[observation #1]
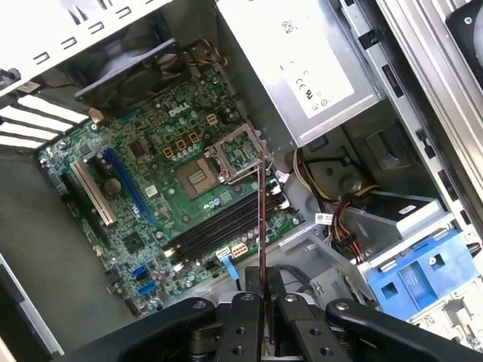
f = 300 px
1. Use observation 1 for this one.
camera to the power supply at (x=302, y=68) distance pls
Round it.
The camera is 23 cm from the power supply at (x=302, y=68).
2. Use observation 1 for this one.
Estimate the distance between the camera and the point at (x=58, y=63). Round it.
I'd estimate 21 cm.
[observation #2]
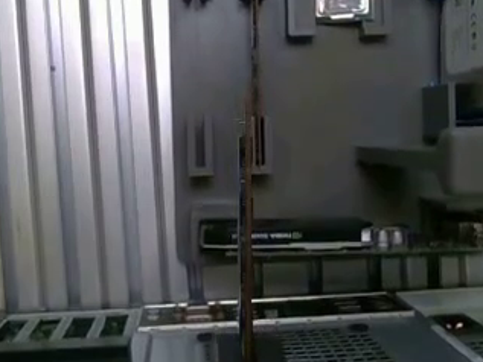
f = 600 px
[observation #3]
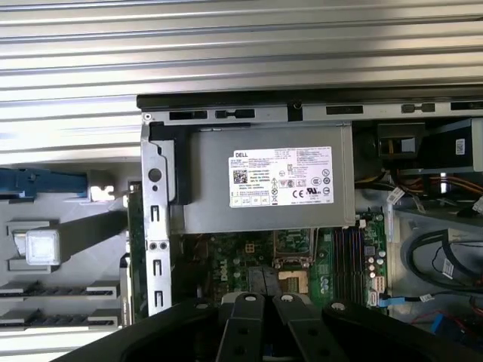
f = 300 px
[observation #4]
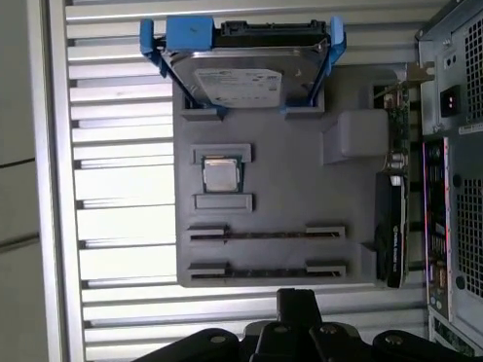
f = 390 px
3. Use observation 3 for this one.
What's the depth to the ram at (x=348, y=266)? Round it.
Somewhere near 36 cm.
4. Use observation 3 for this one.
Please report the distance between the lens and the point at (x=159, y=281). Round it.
21 cm from the camera.
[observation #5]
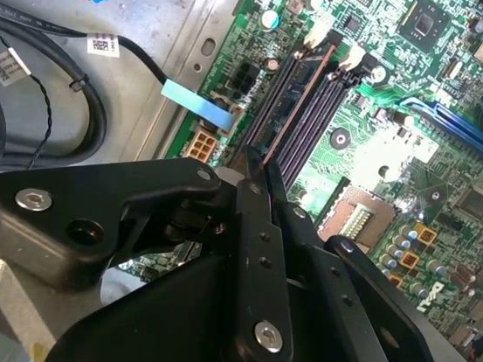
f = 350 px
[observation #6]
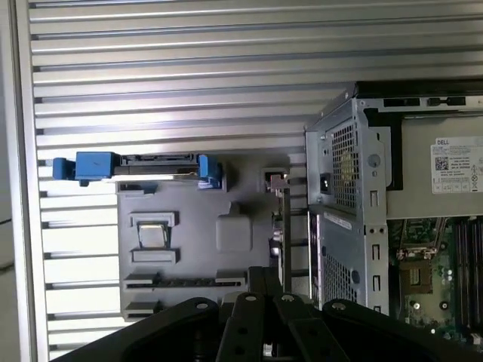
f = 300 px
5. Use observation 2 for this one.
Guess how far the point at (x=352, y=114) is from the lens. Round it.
About 39 cm.
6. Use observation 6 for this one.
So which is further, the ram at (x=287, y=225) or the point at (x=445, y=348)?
The ram at (x=287, y=225).
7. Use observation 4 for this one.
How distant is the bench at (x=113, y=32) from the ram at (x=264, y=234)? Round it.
Straight line: 25 cm.
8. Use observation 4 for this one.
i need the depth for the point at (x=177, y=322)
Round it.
About 38 cm from the camera.
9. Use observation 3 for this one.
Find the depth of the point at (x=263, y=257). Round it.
37 cm, roughly.
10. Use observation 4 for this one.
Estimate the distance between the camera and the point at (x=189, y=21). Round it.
Its depth is about 22 cm.
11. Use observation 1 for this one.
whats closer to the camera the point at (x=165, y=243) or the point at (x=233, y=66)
The point at (x=233, y=66) is in front.
